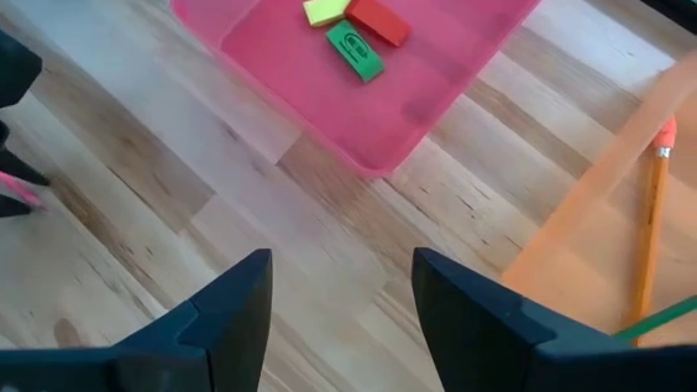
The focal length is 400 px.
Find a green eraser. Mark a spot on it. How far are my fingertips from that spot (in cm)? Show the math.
Where the fingertips would meet: pixel (347, 264), depth ≈ 10.9 cm
Green eraser: pixel (352, 48), depth ≈ 30.4 cm
Ahead = object depth - fingertip depth = 30.4 - 10.9 = 19.5 cm
Right of the fingertips ≈ 2.3 cm
Down from the fingertips ≈ -13.0 cm
Straight-line distance = sqrt(ahead^2 + right^2 + down^2) = sqrt(19.5^2 + 2.3^2 + (-13.0)^2) = 23.5 cm
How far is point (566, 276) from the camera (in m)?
0.273
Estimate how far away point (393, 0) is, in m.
0.316
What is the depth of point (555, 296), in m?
0.272
